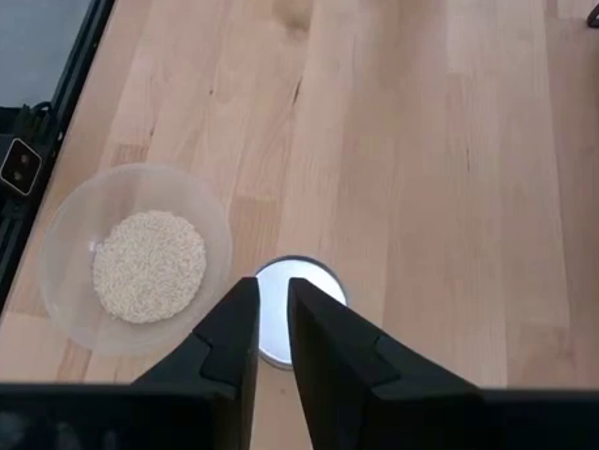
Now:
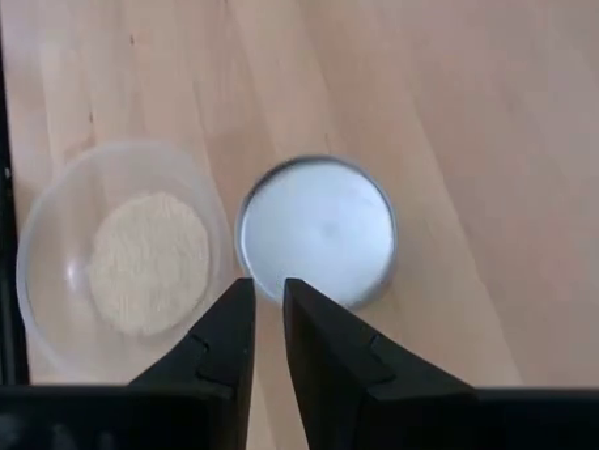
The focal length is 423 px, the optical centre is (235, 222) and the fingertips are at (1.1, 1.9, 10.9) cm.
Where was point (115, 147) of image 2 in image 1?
[163, 168]
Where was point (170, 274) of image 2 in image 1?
[164, 282]
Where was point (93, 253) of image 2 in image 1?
[108, 237]
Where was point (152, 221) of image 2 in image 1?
[167, 236]
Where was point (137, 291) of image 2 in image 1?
[132, 282]
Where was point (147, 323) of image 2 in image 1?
[128, 311]
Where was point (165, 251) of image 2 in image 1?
[167, 263]
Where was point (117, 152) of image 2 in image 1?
[162, 172]
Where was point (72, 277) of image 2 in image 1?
[83, 247]
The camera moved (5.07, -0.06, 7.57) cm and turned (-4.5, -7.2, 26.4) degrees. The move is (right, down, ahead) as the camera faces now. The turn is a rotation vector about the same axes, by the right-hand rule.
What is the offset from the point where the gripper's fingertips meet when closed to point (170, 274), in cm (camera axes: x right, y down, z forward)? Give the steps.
Match in image 1: (164, 282)
Lens distortion: small
With the camera's turn undone = (164, 282) rotated by (4.5, 7.2, -26.4) degrees = (242, 262)
Disparity in x = 242 - 170 = 72 px
Pixels from centre = 242 - 235 = 7 px
Depth = (focal length × move right - pixels from centre × move ahead) / disparity = (423 × 5.07 - 7 × 7.57) / 72 = (2144.61 - 52.99) / 72 = 2091.62 / 72 = 29.1 cm
Right of the camera = (x - centre x) × depth / focal length = (170 - 235) × 29.1 / 423 = -4.5 cm
Down from the camera = (y - centre y) × depth / focal length = (274 - 222) × 29.1 / 423 = 3.6 cm
Offset = (right, down, depth) - fingertips = (-4.5, 3.6, 29.1) - (1.1, 1.9, 10.9) = (-5.6, 1.7, 18.2) cm
Between the fingers? no
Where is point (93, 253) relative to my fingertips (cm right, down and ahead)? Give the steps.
Match in image 1: (108, 237)
Lens distortion: small
With the camera's turn undone = (108, 237) rotated by (4.5, 7.2, -26.4) degrees = (174, 246)
Disparity in x = 174 - 93 = 81 px
Pixels from centre = 174 - 235 = -61 px
Depth = (focal length × move right - pixels from centre × move ahead) / disparity = (423 × 5.07 - (-61) × 7.57) / 81 = (2144.61 - (-461.77)) / 81 = 2606.38 / 81 = 32.2 cm
Right of the camera = (x - centre x) × depth / focal length = (93 - 235) × 32.2 / 423 = -10.8 cm
Down from the camera = (y - centre y) × depth / focal length = (253 - 222) × 32.2 / 423 = 2.4 cm
Offset = (right, down, depth) - fingertips = (-10.8, 2.4, 32.2) - (1.1, 1.9, 10.9) = (-11.9, 0.5, 21.3) cm
Between the fingers? no
